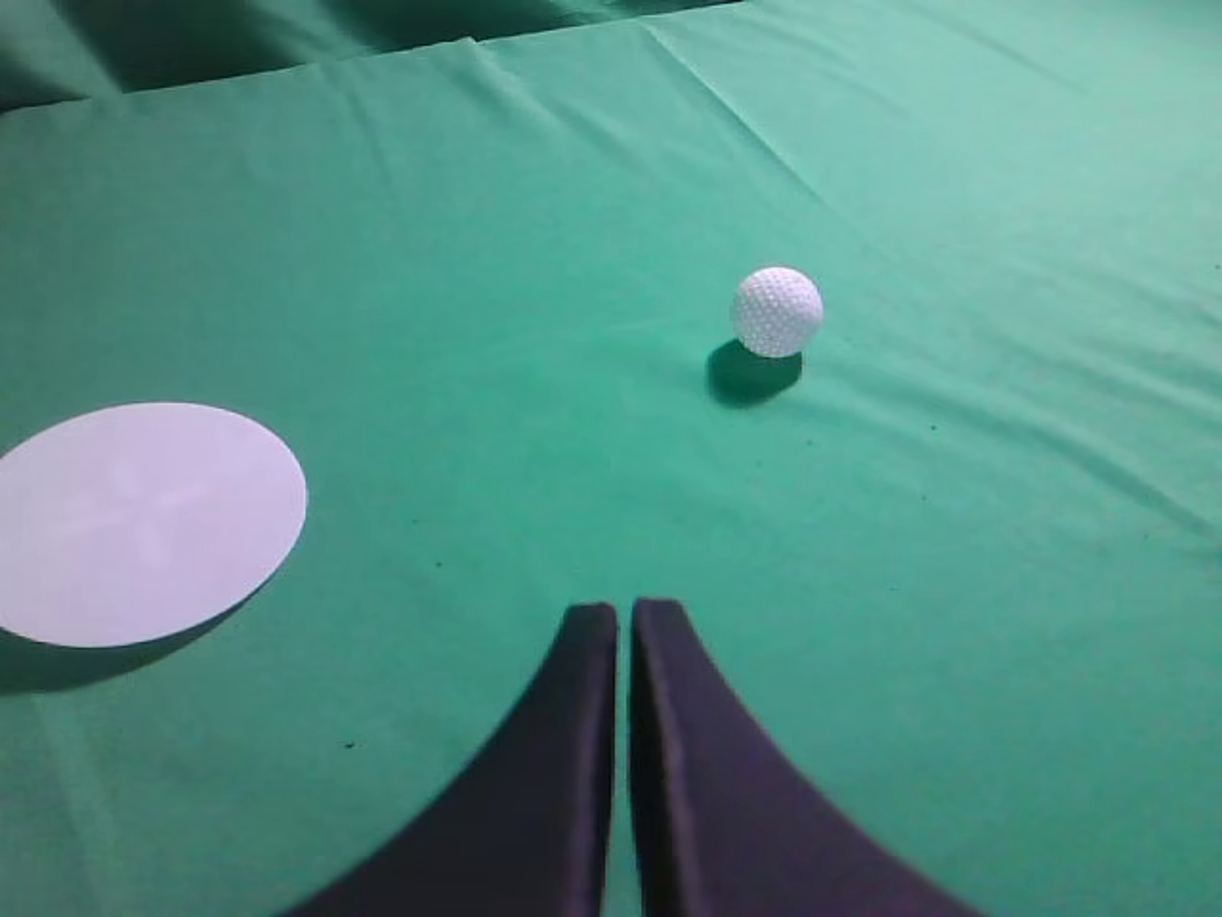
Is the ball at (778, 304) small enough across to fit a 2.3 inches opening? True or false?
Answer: True
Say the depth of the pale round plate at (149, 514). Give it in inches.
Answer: Roughly 14 inches
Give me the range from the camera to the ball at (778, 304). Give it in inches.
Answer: Roughly 16 inches
